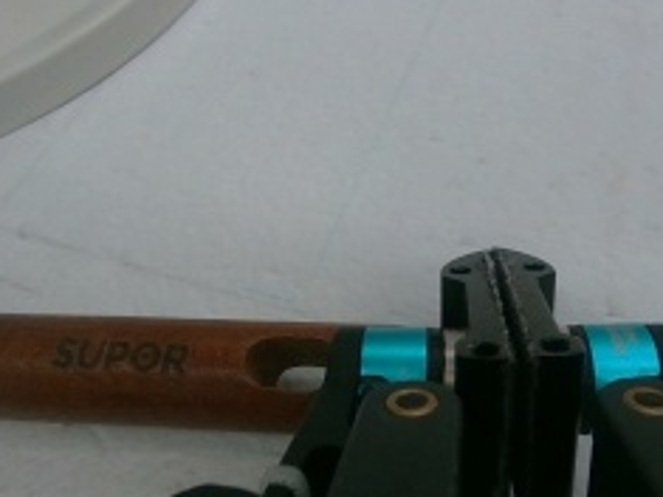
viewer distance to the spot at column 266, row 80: 0.158 m.
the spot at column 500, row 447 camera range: 0.068 m.
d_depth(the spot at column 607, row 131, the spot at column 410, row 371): 0.059 m.
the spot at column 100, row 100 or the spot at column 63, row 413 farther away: The spot at column 100, row 100.
